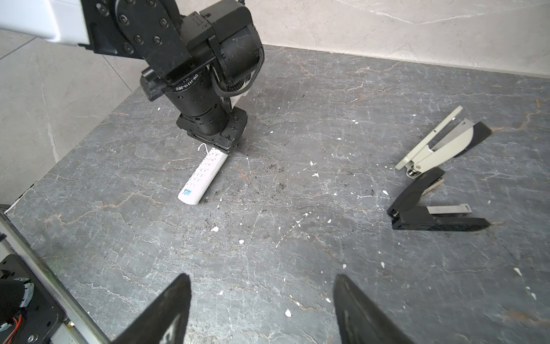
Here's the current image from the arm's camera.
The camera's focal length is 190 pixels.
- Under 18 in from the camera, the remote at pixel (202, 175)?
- yes
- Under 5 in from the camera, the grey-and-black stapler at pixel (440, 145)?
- no
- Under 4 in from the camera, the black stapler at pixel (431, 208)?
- no
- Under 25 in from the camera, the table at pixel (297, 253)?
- yes
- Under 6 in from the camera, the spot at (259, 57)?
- no
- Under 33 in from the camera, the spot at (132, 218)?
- yes
